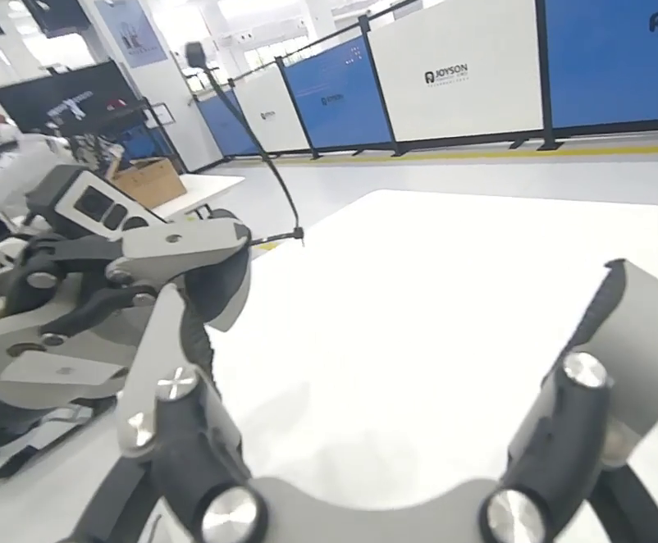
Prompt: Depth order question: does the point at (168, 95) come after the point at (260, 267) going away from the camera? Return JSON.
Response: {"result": true}

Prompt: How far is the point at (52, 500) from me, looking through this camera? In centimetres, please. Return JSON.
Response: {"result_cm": 139}

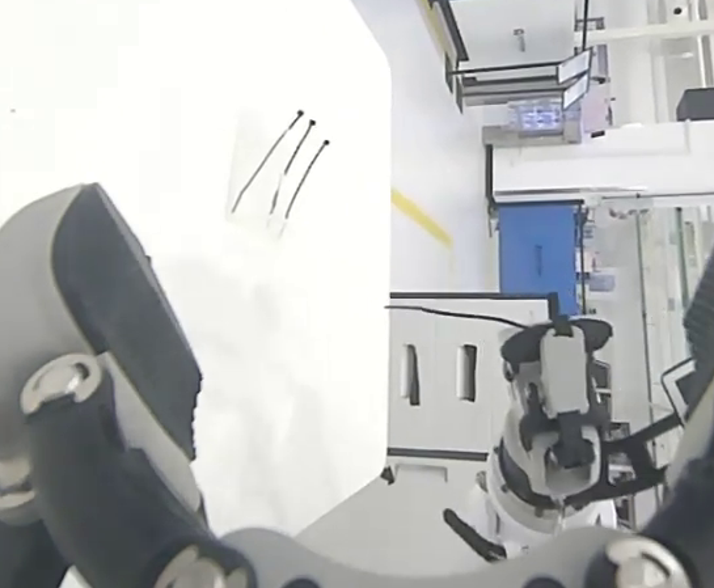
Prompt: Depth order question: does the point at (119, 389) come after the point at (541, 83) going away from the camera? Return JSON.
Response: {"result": false}

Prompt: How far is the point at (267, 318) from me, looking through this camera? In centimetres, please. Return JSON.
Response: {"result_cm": 54}

